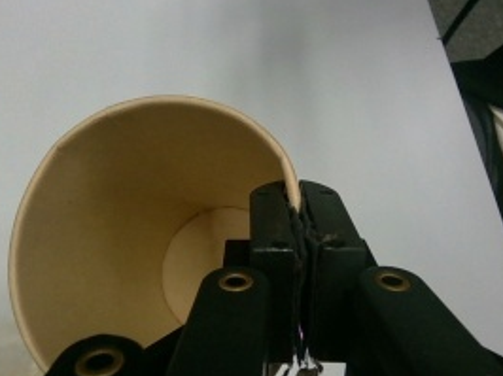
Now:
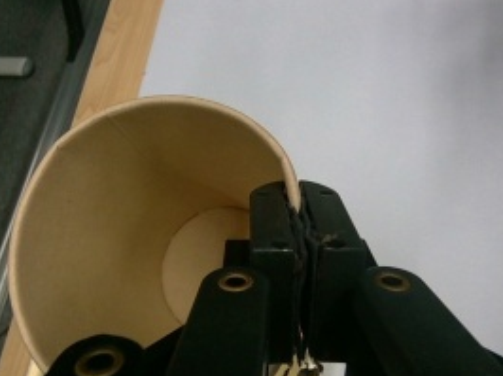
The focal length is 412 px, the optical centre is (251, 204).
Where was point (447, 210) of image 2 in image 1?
hidden
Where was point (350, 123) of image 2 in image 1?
hidden
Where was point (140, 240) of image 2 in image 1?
moved
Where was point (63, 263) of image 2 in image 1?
moved
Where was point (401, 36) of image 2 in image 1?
[172, 42]
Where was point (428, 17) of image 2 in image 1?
[199, 17]
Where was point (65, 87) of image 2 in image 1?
out of view
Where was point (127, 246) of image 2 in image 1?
moved
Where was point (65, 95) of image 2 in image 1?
out of view
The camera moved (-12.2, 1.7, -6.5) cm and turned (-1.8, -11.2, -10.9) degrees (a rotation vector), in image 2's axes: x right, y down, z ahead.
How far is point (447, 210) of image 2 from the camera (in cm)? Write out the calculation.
Match in image 1: hidden, so can't triangulate
Depth by eye ≈ 34.7 cm
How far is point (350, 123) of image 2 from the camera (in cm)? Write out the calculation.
Match in image 1: hidden, so can't triangulate
Depth by eye ≈ 39.6 cm
